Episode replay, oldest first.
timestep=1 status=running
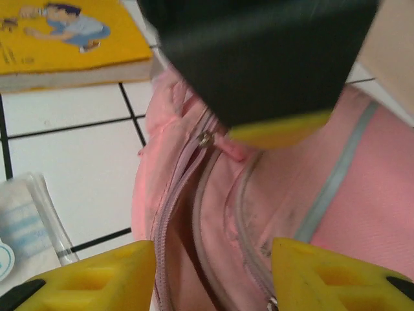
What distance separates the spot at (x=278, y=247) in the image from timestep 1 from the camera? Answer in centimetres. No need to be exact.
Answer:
8
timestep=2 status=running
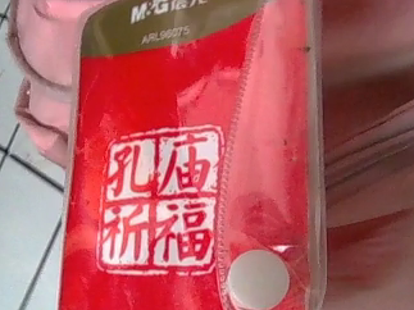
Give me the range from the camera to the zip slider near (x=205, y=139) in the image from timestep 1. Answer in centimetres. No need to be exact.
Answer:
17
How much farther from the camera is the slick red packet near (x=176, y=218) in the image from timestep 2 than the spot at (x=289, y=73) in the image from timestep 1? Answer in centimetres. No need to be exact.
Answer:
5
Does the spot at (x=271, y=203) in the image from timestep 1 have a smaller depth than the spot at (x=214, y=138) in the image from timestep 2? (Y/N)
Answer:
N.
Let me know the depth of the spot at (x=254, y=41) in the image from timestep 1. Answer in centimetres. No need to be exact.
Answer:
7
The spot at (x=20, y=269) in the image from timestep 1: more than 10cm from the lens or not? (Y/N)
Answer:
Y.
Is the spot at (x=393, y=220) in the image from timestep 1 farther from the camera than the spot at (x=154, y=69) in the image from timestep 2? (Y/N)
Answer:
Y.
